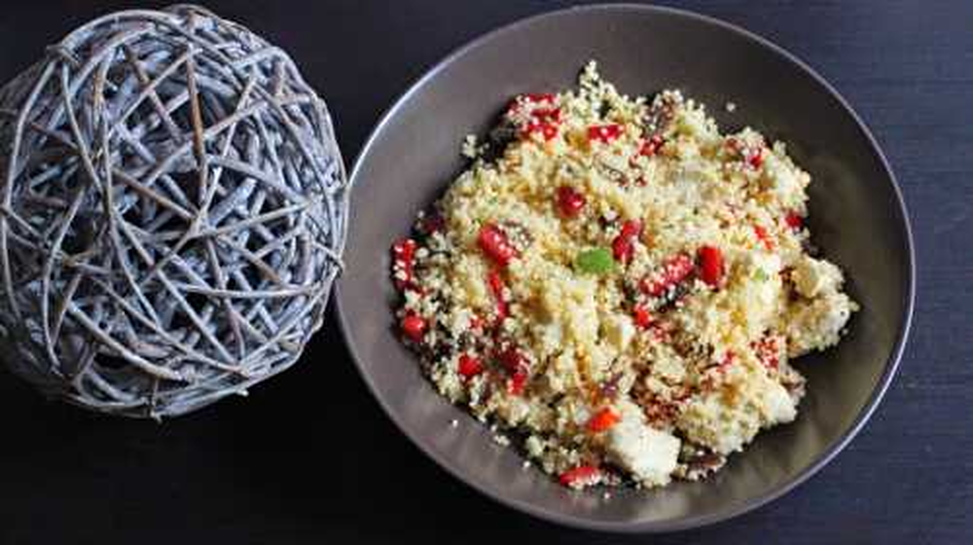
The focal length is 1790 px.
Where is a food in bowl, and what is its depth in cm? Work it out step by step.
Position in the image: (621, 285)
Endpoints: (392, 254), (847, 320)
Span in the image = sqrt((847 - 392)**2 + (320 - 254)**2) = 460 px
Real span ~ 17.0 cm
Distance = focal length * real span / span in the image = 1790 * 17.0 / 460 = 66.2 cm
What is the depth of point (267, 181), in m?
0.57
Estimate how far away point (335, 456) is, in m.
0.67
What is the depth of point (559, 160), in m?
0.69
